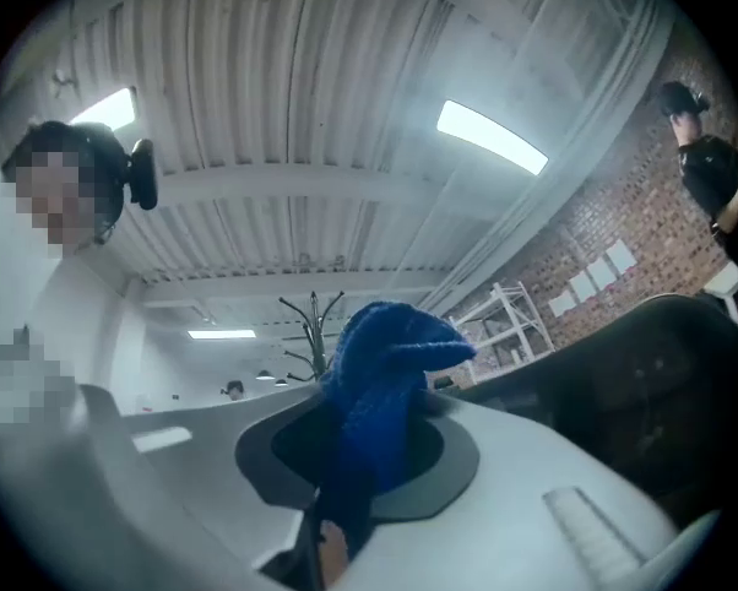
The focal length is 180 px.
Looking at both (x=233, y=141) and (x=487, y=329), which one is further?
(x=487, y=329)

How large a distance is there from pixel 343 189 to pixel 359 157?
36.1cm

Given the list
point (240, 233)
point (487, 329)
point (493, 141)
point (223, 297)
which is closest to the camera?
point (493, 141)

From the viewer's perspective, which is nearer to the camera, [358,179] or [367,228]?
[358,179]

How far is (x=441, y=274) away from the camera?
3.35 m

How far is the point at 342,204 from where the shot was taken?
5.901 ft

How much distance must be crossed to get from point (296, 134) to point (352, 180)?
596 mm

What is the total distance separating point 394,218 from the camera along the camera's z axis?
2.12 m

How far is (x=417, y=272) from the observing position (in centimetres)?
318.9

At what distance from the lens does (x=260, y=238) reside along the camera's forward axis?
6.282ft

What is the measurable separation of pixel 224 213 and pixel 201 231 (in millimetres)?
412

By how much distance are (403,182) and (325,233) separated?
106.1cm

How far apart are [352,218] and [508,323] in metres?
2.55

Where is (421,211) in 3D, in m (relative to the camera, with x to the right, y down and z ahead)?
(0.637, -1.014, 2.087)

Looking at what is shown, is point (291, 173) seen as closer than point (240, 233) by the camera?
Yes

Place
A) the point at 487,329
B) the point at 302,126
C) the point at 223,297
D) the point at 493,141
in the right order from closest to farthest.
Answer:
the point at 493,141
the point at 302,126
the point at 223,297
the point at 487,329

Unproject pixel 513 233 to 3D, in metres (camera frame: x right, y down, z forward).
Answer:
(1.965, -0.830, 2.097)

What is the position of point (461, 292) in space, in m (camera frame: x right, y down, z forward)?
(1.690, -0.052, 3.194)

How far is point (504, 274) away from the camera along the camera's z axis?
235.6 centimetres

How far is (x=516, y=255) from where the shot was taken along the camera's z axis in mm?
2134

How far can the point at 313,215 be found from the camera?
1.84 m

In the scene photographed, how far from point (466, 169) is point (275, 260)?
2531 mm

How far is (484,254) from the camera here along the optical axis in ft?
8.01
